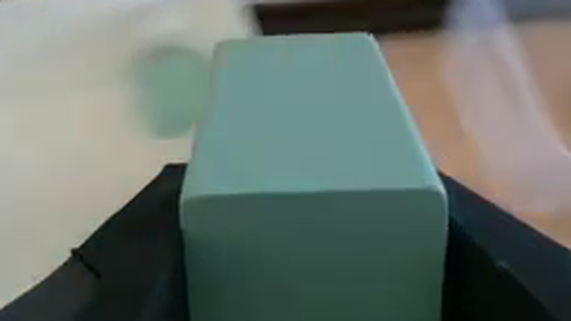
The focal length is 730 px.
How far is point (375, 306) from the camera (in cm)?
8.3
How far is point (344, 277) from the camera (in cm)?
8.2
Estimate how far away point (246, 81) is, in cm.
11.2
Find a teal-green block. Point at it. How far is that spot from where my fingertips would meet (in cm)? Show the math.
Where the fingertips would meet: at (301, 211), depth ≈ 11.0 cm
Teal-green block: at (311, 219), depth ≈ 8.0 cm
Ahead = object depth - fingertip depth = 8.0 - 11.0 = -3.0 cm
Right of the fingertips ≈ -0.2 cm
Down from the fingertips ≈ -0.4 cm
Straight-line distance = sqrt(ahead^2 + right^2 + down^2) = sqrt((-3.0)^2 + (-0.2)^2 + (-0.4)^2) = 3.0 cm
